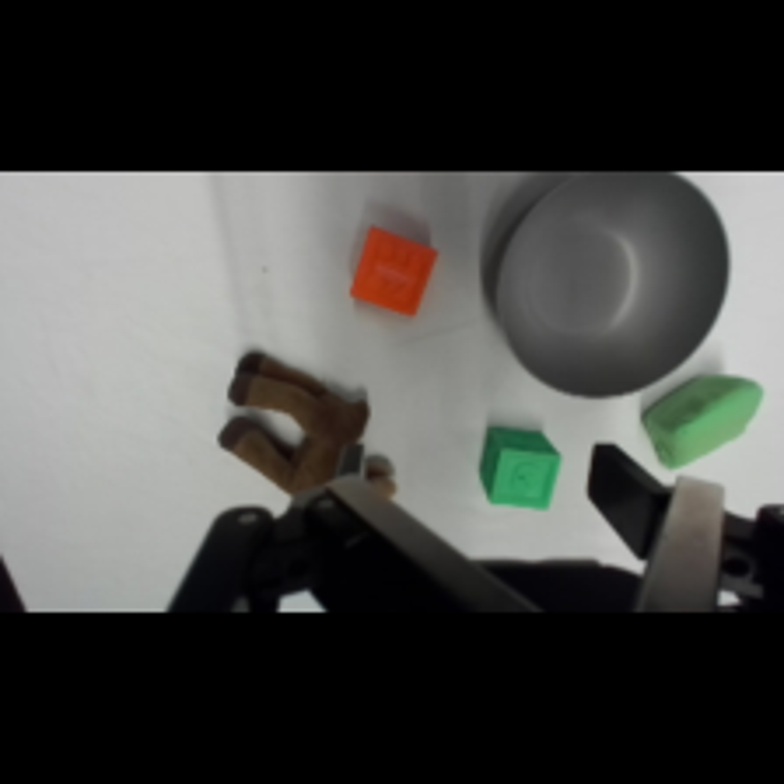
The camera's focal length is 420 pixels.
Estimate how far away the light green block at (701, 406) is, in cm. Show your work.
Physical size ≈ 6.2 cm
Edges: (688, 379), (719, 442)
Size in pixels = √((719 - 688)² + (442 - 379)²) = 70 px
Depth = focal length × physical size / size in pixels = 420 × 6.2 / 70 = 37.2 cm
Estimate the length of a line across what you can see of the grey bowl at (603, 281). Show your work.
Physical size ≈ 17.8 cm
Edges: (495, 287), (726, 287)
Size in pixels = 726 - 495 = 231 px
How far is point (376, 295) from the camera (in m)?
0.34
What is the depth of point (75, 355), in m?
0.40
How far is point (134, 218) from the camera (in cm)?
36.5
